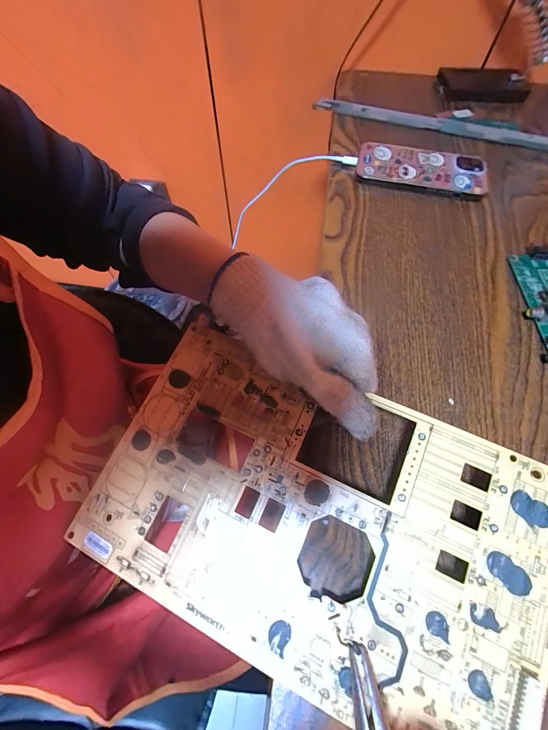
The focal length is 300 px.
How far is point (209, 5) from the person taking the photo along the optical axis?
521 mm

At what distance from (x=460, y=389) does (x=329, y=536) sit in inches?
5.87

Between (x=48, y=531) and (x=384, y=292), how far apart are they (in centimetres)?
31.6

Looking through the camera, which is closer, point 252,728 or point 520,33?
point 520,33

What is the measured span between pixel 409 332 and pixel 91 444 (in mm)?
274

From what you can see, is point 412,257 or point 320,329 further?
point 412,257

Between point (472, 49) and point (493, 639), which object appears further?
point (472, 49)

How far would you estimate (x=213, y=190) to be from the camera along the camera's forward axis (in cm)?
81.4

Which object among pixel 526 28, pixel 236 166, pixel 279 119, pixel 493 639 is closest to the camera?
pixel 493 639

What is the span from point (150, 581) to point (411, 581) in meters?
0.153

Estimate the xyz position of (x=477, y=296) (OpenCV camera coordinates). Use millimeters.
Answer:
(184, -62, 276)

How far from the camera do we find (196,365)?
8.99 inches

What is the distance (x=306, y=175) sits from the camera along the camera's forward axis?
62.4 cm

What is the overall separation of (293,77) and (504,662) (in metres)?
0.719

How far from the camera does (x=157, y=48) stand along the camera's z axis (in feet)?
1.918

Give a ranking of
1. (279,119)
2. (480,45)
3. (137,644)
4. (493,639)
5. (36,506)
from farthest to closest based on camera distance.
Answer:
1. (279,119)
2. (480,45)
3. (137,644)
4. (36,506)
5. (493,639)

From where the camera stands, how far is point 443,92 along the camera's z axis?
412mm

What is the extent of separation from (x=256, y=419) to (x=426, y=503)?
0.382 ft

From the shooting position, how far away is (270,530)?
0.186 m

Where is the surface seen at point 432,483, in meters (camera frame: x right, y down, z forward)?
(0.097, 0.072, 0.185)

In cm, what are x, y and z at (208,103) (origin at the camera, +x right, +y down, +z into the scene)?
(-13.3, -52.7, 61.4)

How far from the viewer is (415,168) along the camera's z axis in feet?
1.106

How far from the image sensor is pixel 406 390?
239 millimetres
